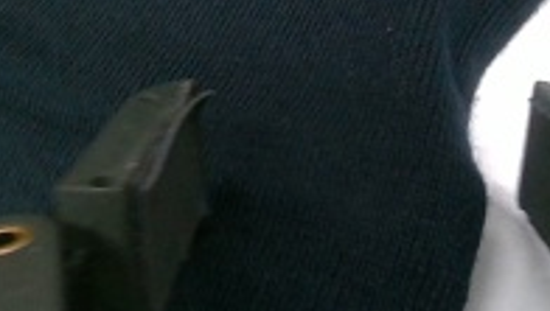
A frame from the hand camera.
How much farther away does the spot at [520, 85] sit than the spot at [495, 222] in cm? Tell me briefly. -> The spot at [520, 85] is farther by 3.0 cm.
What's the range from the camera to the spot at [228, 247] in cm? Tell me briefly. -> Its depth is about 9.4 cm.
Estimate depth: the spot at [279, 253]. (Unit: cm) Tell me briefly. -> Around 9.2 cm.
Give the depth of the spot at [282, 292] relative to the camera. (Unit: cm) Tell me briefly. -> 8.9 cm.
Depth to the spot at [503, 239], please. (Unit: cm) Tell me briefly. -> About 9.1 cm.
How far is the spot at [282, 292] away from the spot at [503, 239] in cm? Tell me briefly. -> 3.4 cm or so.
